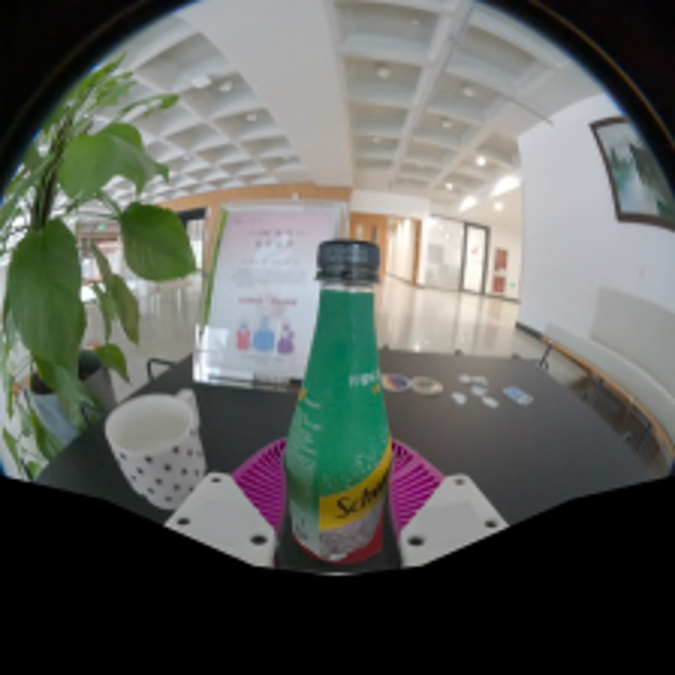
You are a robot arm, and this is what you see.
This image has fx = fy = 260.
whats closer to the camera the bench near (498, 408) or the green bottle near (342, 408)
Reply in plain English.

That would be the green bottle.

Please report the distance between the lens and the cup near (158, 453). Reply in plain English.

The camera is 14.3cm from the cup near (158, 453).

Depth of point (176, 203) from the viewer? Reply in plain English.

648.7cm from the camera.

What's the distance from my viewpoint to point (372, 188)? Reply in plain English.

632.9cm.

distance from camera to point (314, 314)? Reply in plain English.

About 42.4cm.

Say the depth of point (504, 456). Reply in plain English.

It's roughly 26.8cm from the lens.

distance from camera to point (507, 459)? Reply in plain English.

Estimated at 26.1cm.

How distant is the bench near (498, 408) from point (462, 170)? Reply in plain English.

I get 576.1cm.

